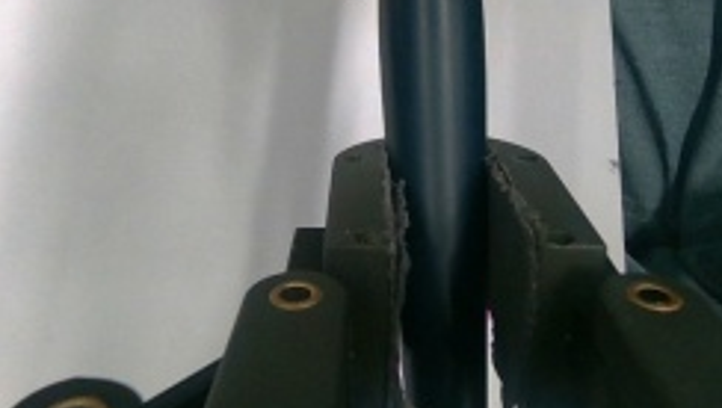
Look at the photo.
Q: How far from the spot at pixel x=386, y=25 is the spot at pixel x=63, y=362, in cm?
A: The Euclidean distance from the spot at pixel x=63, y=362 to the spot at pixel x=386, y=25 measures 14.2 cm.
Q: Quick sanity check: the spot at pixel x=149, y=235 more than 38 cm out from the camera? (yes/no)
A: no
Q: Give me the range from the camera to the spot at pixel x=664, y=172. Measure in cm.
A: The range from the camera to the spot at pixel x=664, y=172 is 31.3 cm.
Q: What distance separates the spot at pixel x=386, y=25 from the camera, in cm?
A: The spot at pixel x=386, y=25 appears at a camera distance of 9.1 cm.
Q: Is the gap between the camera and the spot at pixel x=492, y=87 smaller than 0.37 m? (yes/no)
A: yes
